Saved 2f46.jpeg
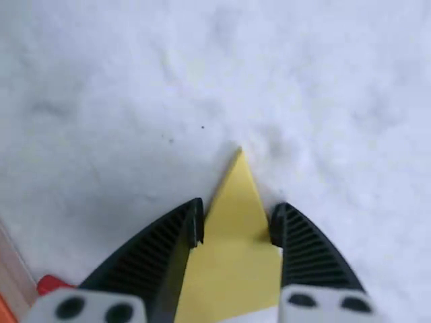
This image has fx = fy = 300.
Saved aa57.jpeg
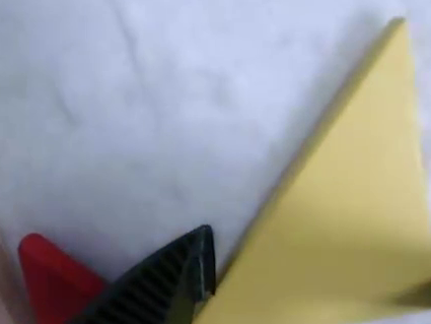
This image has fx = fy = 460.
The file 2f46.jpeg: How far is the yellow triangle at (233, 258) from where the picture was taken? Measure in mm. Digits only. 127
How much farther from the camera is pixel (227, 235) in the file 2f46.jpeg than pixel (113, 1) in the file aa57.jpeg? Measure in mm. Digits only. 22
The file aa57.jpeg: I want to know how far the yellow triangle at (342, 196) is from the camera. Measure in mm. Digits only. 104
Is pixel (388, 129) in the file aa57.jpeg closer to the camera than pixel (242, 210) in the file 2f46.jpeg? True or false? true
